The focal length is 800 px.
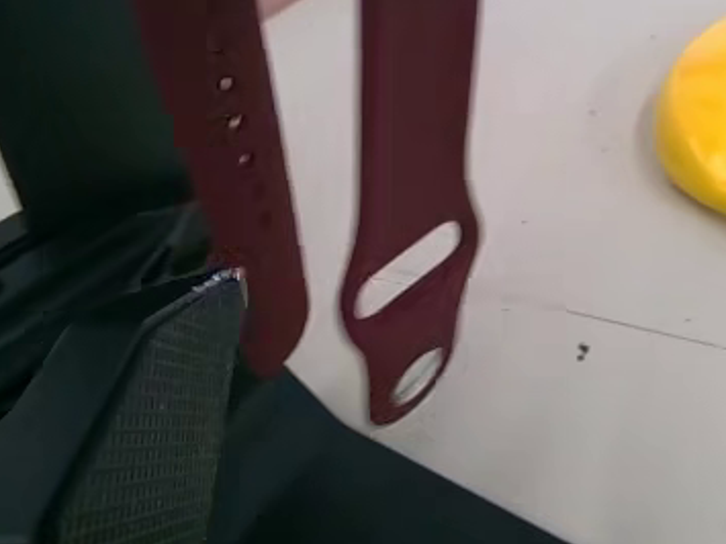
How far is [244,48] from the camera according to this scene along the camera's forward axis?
0.326ft

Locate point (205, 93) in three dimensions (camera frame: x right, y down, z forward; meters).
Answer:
(-0.019, -0.022, 0.099)

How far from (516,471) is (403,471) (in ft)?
0.094

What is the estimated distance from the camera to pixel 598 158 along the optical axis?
0.296 meters

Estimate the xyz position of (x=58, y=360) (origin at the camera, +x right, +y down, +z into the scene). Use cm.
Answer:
(-2.6, 0.8, 7.3)

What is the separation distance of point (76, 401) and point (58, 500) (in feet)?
0.033

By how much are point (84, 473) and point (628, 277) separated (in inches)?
8.58

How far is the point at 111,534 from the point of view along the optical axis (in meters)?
0.067

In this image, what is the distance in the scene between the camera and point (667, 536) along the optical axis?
0.188 m

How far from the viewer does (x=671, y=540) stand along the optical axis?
0.614ft

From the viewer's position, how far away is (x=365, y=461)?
0.208 meters

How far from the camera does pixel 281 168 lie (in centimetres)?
11.2

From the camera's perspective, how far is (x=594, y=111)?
31.8cm

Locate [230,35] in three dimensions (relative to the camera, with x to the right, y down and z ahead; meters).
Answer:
(-0.016, -0.029, 0.097)

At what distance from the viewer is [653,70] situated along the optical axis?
334mm

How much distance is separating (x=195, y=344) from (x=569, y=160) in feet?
0.776
